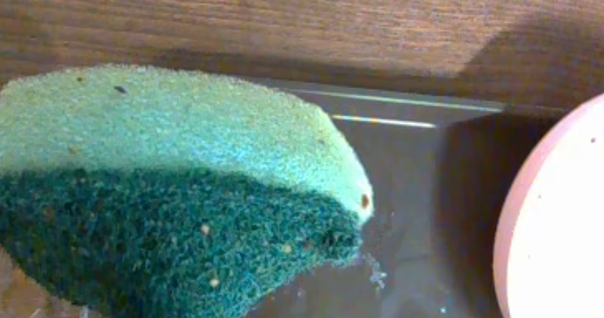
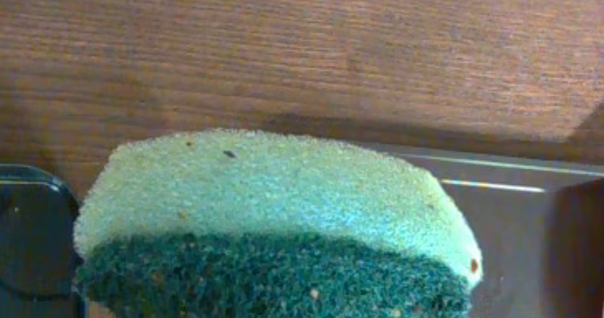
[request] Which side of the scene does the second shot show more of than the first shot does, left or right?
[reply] Left.
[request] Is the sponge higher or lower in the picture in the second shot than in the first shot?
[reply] Lower.
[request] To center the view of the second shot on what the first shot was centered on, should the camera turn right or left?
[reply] Right.
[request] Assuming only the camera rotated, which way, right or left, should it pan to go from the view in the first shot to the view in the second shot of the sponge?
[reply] Left.
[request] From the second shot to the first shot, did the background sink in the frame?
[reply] No.
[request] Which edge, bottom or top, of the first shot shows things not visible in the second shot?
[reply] Bottom.
